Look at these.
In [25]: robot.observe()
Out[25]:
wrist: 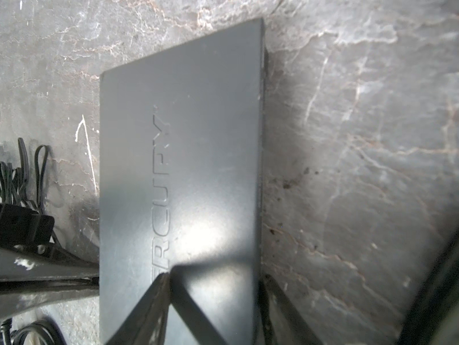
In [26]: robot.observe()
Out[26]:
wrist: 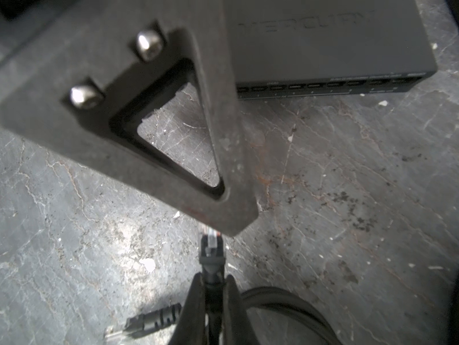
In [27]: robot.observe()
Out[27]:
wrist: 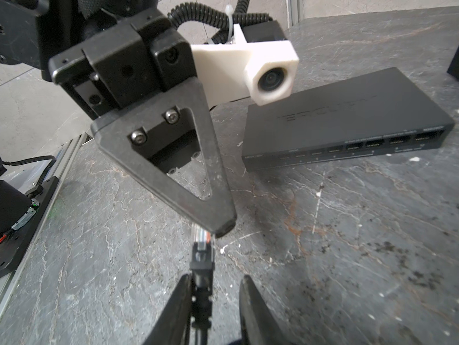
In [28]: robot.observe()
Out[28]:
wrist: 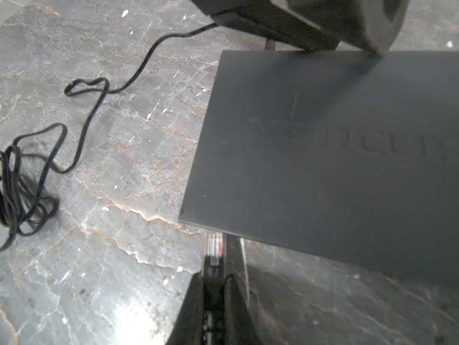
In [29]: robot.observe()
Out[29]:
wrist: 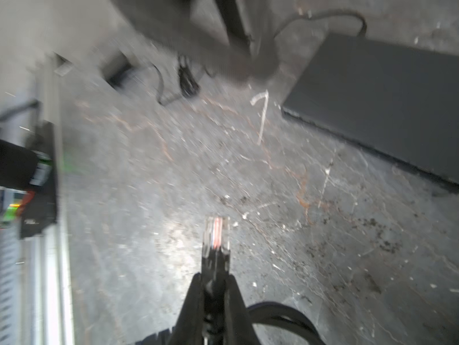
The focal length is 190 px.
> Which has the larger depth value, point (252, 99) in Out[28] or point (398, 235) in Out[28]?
Measured from the camera, the farther of point (252, 99) in Out[28] and point (398, 235) in Out[28] is point (252, 99) in Out[28].
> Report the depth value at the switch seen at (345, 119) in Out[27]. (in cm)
The estimated depth of the switch seen at (345, 119) in Out[27] from the camera is 18.9 cm.
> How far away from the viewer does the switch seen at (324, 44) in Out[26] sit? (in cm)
The switch seen at (324, 44) in Out[26] appears at a camera distance of 15.3 cm.
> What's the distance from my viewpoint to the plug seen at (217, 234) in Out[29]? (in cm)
The plug seen at (217, 234) in Out[29] has a depth from the camera of 8.7 cm.
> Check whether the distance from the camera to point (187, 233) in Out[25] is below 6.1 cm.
no
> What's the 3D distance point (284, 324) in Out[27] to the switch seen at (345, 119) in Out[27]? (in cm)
Point (284, 324) in Out[27] and the switch seen at (345, 119) in Out[27] sit about 16.7 cm from each other.
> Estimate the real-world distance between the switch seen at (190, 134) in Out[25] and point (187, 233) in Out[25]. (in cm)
The switch seen at (190, 134) in Out[25] and point (187, 233) in Out[25] sit about 4.3 cm from each other.
